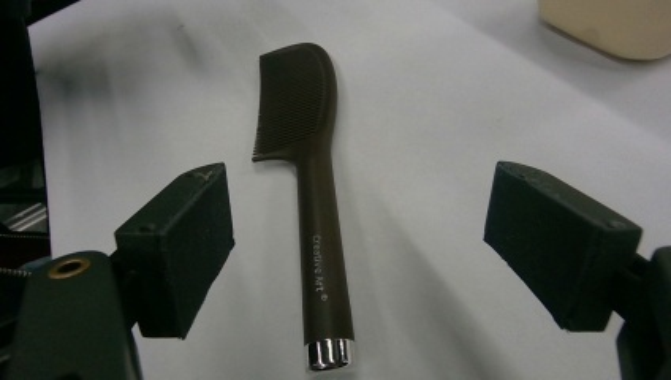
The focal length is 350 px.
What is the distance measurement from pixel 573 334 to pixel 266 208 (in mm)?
142

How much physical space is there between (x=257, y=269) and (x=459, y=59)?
174 millimetres

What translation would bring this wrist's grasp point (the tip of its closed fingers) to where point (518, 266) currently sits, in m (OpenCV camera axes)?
(0.040, 0.014, -0.021)

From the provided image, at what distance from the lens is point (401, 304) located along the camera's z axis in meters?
0.142

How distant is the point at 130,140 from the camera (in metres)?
0.232

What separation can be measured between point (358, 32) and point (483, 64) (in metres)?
0.092

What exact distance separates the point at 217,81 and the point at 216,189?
0.185m

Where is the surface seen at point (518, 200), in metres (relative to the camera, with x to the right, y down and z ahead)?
(0.048, 0.003, 0.090)

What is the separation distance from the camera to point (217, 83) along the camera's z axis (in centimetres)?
24.7

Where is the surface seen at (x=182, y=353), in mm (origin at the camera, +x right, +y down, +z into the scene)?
(-66, 71, 148)

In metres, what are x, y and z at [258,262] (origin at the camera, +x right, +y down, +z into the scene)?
(-0.036, 0.035, 0.164)

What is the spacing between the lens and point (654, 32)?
0.547 feet

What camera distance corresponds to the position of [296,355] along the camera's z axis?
13.8 cm

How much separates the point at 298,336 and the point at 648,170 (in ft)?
0.562

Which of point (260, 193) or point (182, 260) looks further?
point (260, 193)

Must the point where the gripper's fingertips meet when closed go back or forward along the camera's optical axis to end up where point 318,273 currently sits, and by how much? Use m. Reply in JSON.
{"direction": "forward", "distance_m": 0.021}

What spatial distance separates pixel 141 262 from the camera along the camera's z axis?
67 millimetres

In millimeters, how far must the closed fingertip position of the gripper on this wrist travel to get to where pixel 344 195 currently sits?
64

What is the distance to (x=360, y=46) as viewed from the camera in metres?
0.240

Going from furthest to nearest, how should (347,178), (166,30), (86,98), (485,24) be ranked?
(166,30) → (86,98) → (485,24) → (347,178)

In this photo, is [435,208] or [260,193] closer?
[435,208]

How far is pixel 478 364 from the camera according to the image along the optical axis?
125 mm

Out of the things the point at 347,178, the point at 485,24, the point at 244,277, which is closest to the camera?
the point at 244,277

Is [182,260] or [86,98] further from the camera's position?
[86,98]

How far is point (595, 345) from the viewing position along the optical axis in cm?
12.2

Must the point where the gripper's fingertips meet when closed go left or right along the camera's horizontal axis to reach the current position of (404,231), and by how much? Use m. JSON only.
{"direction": "right", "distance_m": 0.023}

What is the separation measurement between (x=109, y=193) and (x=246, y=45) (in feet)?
0.479
